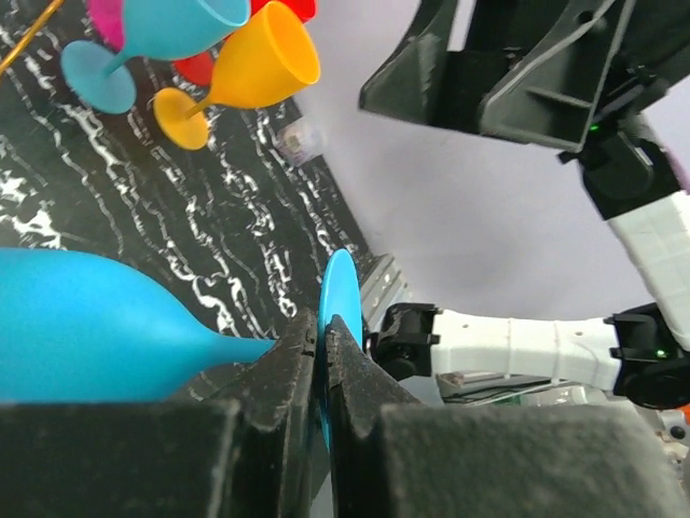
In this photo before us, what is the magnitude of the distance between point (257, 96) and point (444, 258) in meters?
0.48

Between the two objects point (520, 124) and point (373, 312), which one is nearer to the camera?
point (520, 124)

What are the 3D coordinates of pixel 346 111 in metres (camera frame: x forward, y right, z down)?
(0.786, 0.002, -0.247)

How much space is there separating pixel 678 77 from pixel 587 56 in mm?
123

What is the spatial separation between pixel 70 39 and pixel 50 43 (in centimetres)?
2.4

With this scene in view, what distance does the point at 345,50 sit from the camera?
0.74m

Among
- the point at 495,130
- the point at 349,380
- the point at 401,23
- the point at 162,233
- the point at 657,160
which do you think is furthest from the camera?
the point at 401,23

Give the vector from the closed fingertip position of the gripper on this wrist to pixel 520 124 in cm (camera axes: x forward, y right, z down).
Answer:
(8.6, 9.5, -8.6)

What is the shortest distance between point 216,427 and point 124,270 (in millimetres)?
166

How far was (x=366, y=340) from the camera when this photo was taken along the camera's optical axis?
600 mm

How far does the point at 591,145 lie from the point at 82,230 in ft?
1.34

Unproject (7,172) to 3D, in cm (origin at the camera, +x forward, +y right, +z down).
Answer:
(34.7, -26.1, -6.7)

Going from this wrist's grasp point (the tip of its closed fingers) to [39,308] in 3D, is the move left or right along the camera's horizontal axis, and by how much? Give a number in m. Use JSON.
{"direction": "left", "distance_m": 0.098}

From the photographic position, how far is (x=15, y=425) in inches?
1.24

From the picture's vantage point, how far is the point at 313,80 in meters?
0.46

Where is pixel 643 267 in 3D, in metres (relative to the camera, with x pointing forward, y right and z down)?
(0.412, 0.259, 0.007)

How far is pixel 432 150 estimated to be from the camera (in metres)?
0.76

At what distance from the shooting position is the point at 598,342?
48.9 cm

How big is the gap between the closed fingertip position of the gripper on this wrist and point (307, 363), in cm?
5.4

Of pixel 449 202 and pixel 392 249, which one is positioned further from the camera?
pixel 392 249

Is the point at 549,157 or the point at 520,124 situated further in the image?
the point at 549,157

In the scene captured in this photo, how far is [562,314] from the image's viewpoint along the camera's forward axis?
31.68 inches

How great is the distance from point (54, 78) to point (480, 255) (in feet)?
2.15

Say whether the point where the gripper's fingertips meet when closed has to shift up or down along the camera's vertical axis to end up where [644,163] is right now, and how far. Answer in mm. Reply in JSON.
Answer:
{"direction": "up", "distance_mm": 88}

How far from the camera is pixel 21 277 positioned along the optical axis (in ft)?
0.53

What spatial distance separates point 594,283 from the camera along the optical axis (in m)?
0.76

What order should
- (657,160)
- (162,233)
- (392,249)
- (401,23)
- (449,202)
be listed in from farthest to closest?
(392,249) → (449,202) → (401,23) → (162,233) → (657,160)
